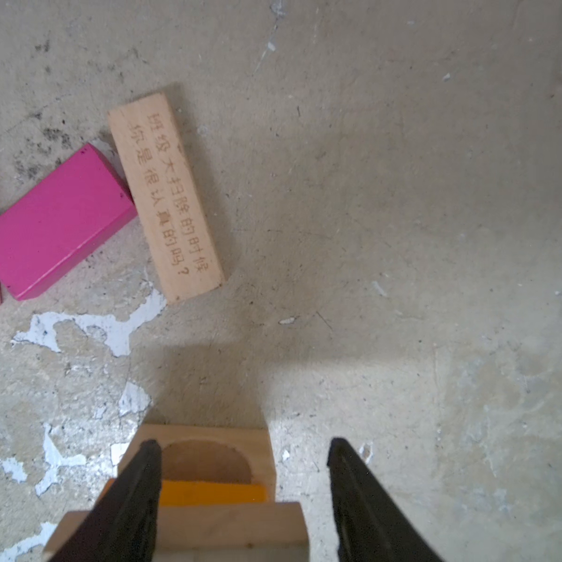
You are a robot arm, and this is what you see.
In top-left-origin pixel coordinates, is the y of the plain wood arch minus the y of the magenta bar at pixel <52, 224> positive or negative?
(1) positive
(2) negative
(1) positive
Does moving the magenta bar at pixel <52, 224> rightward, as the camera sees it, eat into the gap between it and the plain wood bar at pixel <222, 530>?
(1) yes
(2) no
(1) yes
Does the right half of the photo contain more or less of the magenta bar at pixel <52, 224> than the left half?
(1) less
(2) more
(1) less
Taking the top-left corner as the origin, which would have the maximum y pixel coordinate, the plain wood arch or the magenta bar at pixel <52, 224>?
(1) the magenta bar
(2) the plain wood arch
(2) the plain wood arch
